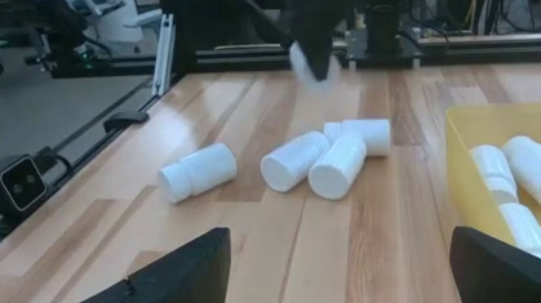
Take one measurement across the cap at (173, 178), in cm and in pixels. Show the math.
Actual span: about 3.4 cm
Edge pixels: (170, 165), (180, 200)
Apparent span = sqrt((180 - 170)^2 + (200 - 165)^2) = 36 px
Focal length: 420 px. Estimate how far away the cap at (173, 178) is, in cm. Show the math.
Depth = focal length * actual span / apparent span = 420 * 3.4 / 36 = 39.7 cm
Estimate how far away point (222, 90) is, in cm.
67.9
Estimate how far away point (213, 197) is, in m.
0.416
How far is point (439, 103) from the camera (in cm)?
57.4
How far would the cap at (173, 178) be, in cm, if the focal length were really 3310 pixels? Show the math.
Depth = focal length * actual span / apparent span = 3310 * 3.4 / 36 = 312.6 cm
